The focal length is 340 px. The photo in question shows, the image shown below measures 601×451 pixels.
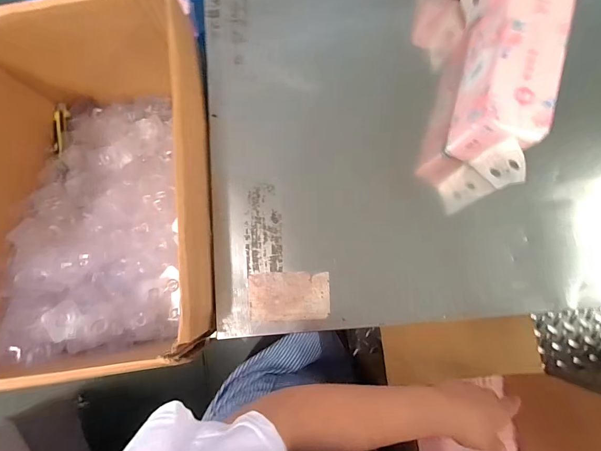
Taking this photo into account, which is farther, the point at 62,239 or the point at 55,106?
the point at 55,106

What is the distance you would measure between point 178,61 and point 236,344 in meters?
1.030

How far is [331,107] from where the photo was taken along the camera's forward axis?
2.505 ft

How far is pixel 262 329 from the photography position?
0.525m

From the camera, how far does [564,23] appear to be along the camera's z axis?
0.468 m

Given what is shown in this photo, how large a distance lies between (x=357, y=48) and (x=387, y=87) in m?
0.109

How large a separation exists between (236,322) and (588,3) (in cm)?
166.0

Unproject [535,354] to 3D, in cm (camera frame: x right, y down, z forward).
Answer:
(37.6, 20.5, 55.9)

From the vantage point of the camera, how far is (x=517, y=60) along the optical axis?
47.2cm

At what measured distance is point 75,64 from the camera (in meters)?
0.672

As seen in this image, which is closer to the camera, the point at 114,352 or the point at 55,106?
the point at 114,352

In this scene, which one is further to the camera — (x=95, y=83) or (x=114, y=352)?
(x=95, y=83)

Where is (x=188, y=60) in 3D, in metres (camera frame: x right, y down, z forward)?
(-0.180, -0.266, 0.529)

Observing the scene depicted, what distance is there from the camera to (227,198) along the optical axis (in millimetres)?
555

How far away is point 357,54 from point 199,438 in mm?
720

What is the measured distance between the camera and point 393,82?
26.84 inches

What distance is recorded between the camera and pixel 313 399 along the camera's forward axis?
0.323 metres

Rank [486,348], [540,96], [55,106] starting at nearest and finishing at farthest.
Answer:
[540,96] → [486,348] → [55,106]

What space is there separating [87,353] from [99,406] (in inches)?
32.52

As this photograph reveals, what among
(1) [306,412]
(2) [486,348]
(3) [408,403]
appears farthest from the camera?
(2) [486,348]

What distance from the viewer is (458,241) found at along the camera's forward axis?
23.82 inches

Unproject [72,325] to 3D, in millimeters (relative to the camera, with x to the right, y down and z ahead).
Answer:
(-383, 167, 562)

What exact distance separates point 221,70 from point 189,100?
114mm
